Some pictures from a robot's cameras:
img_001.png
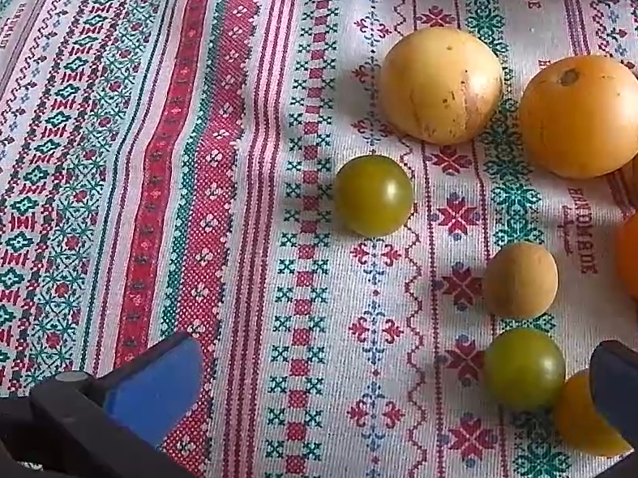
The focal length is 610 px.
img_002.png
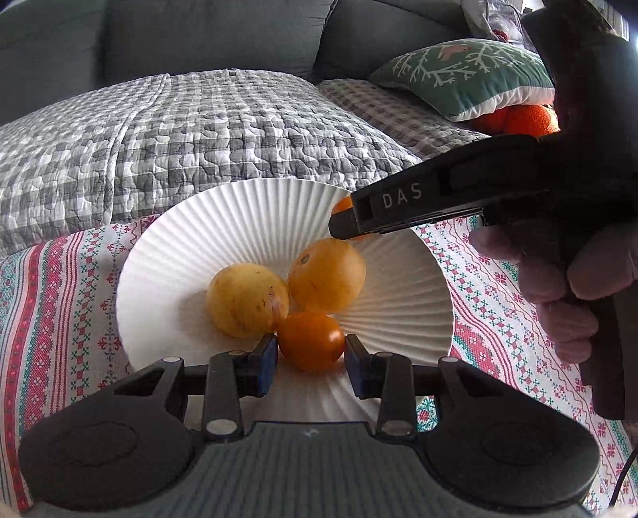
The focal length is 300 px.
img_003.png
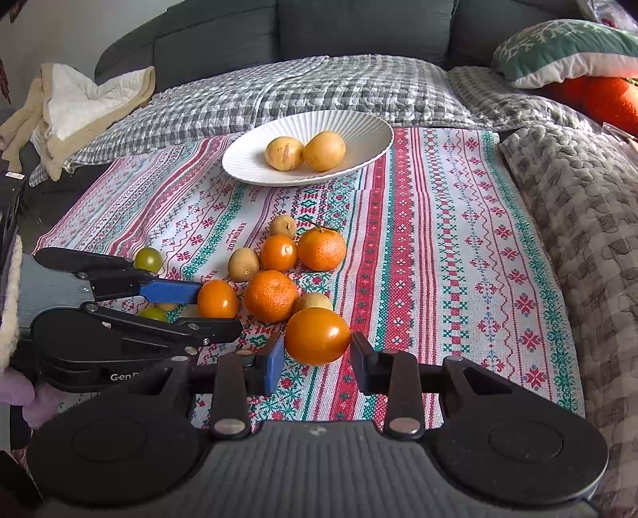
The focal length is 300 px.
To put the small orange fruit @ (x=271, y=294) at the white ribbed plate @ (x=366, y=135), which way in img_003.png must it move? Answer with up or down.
Up
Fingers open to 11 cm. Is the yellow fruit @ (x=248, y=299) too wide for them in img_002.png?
Nope
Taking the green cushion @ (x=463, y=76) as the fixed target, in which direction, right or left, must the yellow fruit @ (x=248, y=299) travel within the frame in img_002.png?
Right
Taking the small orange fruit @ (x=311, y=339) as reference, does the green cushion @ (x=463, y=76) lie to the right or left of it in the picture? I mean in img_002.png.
Right
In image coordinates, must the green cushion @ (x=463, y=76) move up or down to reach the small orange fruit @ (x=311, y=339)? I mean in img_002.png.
Down
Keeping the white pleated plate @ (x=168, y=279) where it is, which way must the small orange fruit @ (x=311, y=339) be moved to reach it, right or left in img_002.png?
Left
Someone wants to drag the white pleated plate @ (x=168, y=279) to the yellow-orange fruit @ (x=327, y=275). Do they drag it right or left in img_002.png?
Right
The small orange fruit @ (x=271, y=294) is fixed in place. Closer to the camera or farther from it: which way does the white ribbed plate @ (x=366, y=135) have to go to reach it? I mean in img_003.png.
Closer
